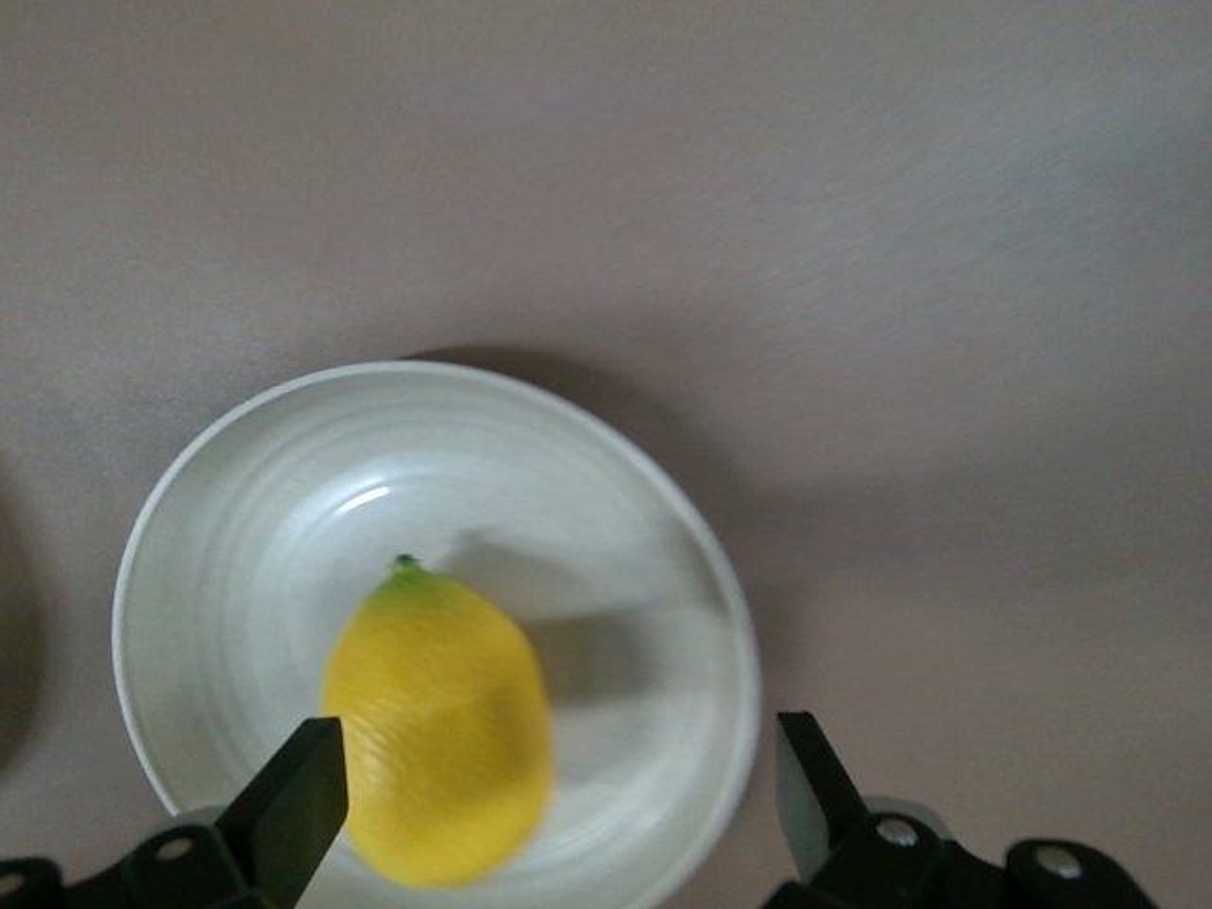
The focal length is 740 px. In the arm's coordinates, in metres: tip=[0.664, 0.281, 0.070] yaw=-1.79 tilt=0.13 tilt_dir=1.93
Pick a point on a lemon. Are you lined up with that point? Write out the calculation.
Lemon: at (436, 695)
Where the gripper would land: (597, 611)
Gap right in the picture ≈ -0.034 m
Gap up in the picture ≈ 0.000 m
Picture right, in the arm's axes = (cos(yaw), sin(yaw)) = (cos(-1.79), sin(-1.79)) = (-0.217, -0.976)
Picture up, in the arm's axes = (-sin(yaw), cos(yaw)) = (0.976, -0.217)
Move = gap right × picture right + gap up × picture up = -0.034 × (-0.217, -0.976) + 0.000 × (0.976, -0.217) = (0.007, 0.033) m
Target = tip + move = (0.664, 0.281) + (0.007, 0.033) = (0.671, 0.314) m
Length of the move = √(0.007² + 0.033²) = 0.034 m
Lined up (within 0.02 m)? 0.034 ≥ 0.02, so no
